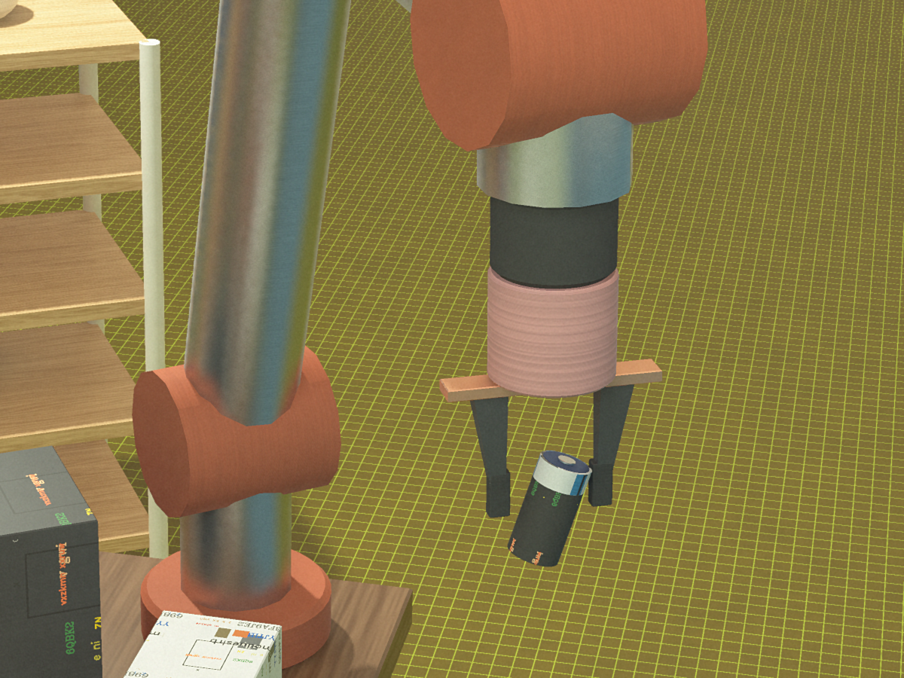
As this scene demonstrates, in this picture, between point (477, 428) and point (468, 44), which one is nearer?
point (468, 44)

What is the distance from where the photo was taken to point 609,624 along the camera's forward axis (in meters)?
2.97

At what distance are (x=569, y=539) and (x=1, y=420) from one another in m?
0.78

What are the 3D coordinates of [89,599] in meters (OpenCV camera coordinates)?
(-0.207, 0.149, 1.436)

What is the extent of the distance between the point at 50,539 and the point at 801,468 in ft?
6.77

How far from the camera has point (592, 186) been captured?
3.660 ft

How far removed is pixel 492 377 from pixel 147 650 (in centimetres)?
24.8

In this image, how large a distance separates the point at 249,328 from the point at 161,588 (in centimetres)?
21.5

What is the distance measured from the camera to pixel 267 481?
152.5cm

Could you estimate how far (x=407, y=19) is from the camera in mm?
5157

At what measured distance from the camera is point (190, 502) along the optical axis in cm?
150.6

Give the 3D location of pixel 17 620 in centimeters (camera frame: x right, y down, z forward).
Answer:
(-24.6, 15.9, 142.3)

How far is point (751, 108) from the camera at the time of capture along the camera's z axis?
185.40 inches

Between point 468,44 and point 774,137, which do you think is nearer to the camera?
point 468,44

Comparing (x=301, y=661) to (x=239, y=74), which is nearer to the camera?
(x=239, y=74)

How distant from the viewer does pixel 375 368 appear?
11.813 feet

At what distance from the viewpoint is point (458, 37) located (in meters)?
1.10

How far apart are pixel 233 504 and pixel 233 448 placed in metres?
0.05

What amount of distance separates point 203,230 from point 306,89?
0.396ft

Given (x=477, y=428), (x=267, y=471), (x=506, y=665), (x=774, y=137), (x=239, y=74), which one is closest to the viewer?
(x=477, y=428)

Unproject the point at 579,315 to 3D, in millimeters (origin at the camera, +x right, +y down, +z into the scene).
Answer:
(58, -11, 1141)

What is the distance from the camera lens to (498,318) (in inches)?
45.44

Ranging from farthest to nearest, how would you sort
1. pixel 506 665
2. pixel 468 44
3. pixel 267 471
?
pixel 506 665 → pixel 267 471 → pixel 468 44
